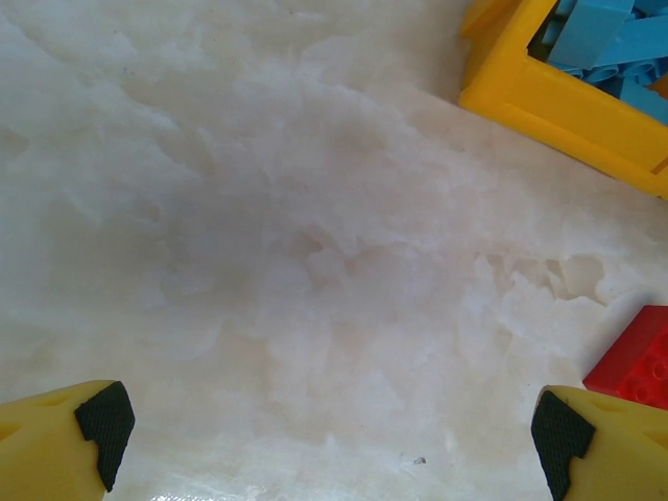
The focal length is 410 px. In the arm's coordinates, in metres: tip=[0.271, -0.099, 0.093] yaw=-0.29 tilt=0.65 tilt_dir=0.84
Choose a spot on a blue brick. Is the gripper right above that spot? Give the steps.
Blue brick: at (595, 21)
Spot straight below the gripper: (268, 359)
Error right in the image ≈ 0.121 m
Error up in the image ≈ 0.139 m
Image right, in the arm's axes = (cos(yaw), sin(yaw)) = (cos(-0.29), sin(-0.29)) = (0.958, -0.286)
Image up, in the arm's axes = (-sin(yaw), cos(yaw)) = (0.286, 0.958)
Move = error right × image right + error up × image up = 0.121 × (0.958, -0.286) + 0.139 × (0.286, 0.958) = (0.156, 0.099) m
Goal = tip + move = (0.271, -0.099) + (0.156, 0.099) = (0.427, 0.000) m
Length of the move = √(0.156² + 0.099²) = 0.185 m
Lined up (within 0.02 m)? 0.185 ≥ 0.02, so no
